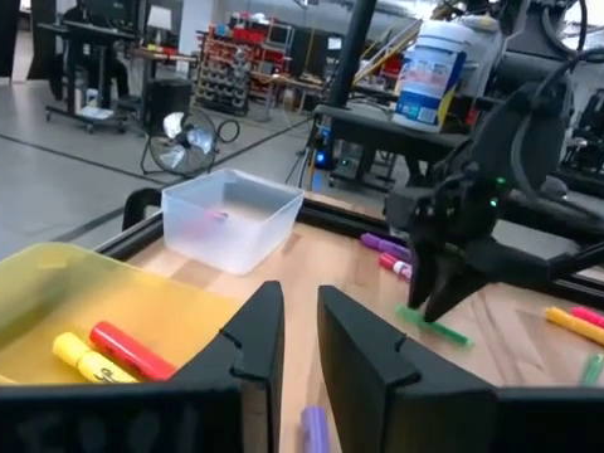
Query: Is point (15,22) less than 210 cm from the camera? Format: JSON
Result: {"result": false}
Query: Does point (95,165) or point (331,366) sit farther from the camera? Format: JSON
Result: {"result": "point (95,165)"}
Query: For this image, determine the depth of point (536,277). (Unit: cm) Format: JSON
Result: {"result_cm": 36.0}
